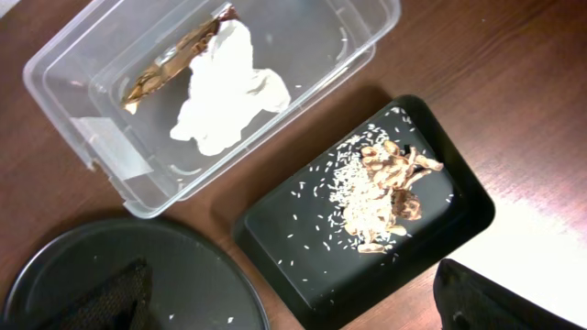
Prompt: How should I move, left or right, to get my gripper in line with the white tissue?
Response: Hmm, left.

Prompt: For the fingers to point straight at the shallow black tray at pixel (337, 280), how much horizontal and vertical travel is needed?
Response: 5.9 centimetres right and 23.1 centimetres down.

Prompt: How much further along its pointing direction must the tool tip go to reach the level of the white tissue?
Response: 26.4 centimetres ahead.

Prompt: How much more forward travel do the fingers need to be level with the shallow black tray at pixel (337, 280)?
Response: That'd be 22.1 centimetres.

